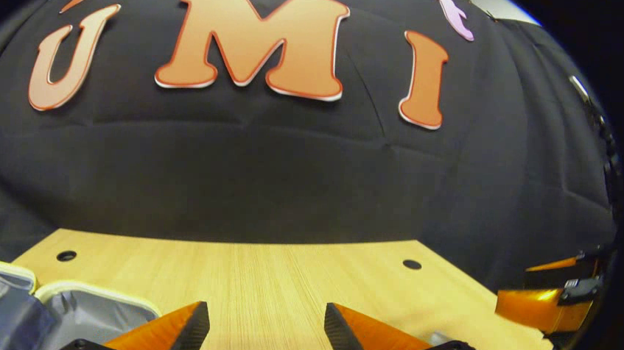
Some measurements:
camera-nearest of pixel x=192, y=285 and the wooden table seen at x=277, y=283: pixel x=192, y=285
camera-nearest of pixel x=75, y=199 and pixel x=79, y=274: pixel x=79, y=274
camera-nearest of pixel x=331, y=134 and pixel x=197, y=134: pixel x=197, y=134
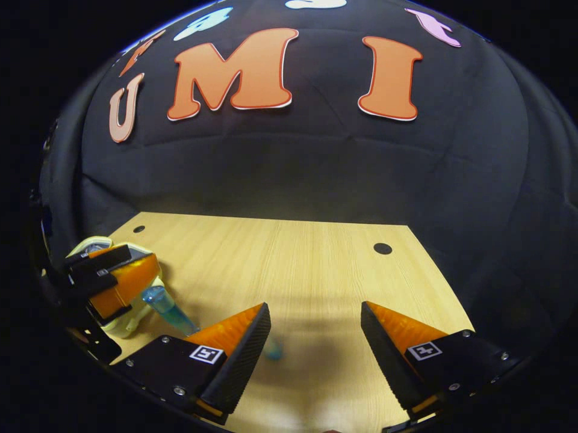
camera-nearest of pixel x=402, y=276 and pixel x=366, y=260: pixel x=402, y=276
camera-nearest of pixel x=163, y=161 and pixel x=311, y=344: pixel x=311, y=344
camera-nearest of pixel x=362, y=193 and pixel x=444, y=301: pixel x=444, y=301
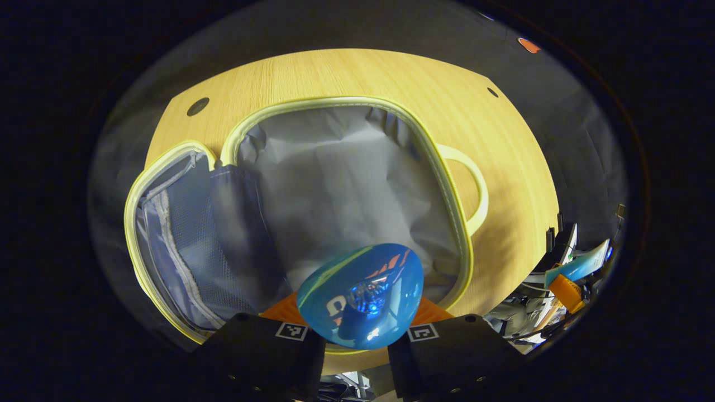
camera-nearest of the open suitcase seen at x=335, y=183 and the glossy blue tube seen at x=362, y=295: the glossy blue tube
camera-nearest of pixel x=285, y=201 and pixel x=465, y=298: pixel x=285, y=201
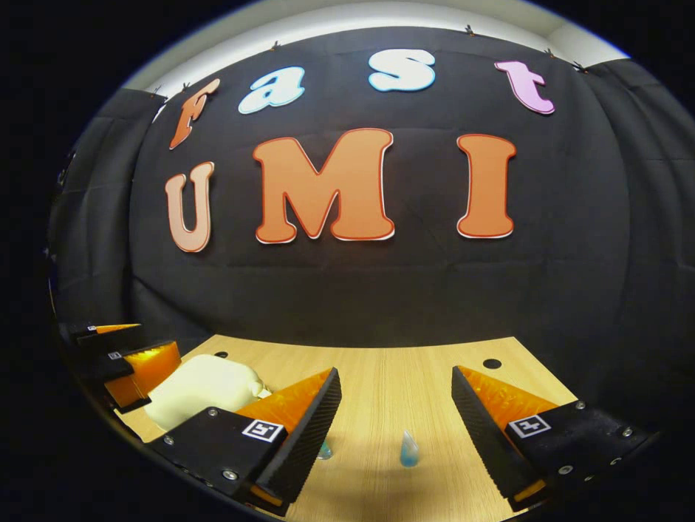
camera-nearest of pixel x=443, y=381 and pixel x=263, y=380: pixel x=443, y=381
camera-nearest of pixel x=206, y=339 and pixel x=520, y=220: pixel x=520, y=220
